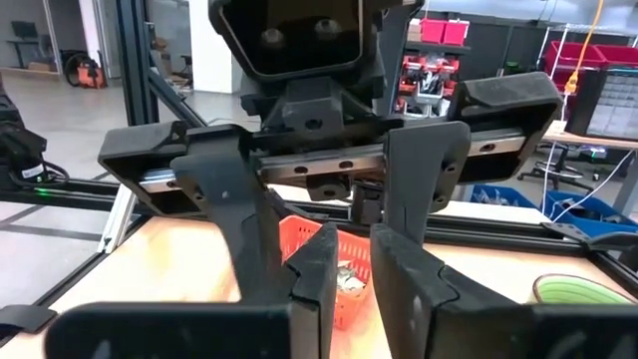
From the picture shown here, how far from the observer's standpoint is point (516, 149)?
140 mm

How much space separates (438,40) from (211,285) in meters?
1.896

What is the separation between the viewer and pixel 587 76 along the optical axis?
1.850 metres

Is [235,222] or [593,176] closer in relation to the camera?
[235,222]

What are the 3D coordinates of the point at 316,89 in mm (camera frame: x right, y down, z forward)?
(-2, -37, 129)

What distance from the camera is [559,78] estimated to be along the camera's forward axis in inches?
143.92

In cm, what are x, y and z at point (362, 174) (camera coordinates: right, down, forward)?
(2.1, -0.4, 16.3)

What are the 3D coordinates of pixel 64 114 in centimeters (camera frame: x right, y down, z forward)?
(-295.4, -77.4, 368.6)

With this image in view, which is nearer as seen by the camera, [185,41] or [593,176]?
[593,176]

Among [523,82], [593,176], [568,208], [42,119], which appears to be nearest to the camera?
[523,82]

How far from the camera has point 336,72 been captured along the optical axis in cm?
13.1

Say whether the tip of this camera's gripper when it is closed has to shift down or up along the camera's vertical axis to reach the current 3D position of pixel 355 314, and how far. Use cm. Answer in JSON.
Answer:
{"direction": "down", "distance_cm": 12.4}

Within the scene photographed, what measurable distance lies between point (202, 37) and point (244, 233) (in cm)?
493.6

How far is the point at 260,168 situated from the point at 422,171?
6.9 cm

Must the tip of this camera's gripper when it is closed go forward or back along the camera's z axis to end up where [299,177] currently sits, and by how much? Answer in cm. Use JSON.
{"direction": "forward", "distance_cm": 4.3}

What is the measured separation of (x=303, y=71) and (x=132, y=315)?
114 millimetres

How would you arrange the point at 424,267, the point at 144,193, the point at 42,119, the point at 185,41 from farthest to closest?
the point at 185,41 → the point at 42,119 → the point at 144,193 → the point at 424,267

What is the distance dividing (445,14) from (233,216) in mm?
4543

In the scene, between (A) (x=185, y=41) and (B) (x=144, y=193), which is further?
(A) (x=185, y=41)

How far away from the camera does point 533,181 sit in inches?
123.33

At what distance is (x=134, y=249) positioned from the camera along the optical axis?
44.7cm

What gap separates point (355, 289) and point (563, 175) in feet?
11.601

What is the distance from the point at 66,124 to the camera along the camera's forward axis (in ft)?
11.003

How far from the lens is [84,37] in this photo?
4477 millimetres

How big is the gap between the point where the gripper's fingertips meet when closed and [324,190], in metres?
0.056

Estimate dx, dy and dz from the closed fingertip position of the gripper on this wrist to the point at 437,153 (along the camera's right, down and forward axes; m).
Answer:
(0.032, -0.029, 0.008)

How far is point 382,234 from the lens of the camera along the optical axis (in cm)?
9.5
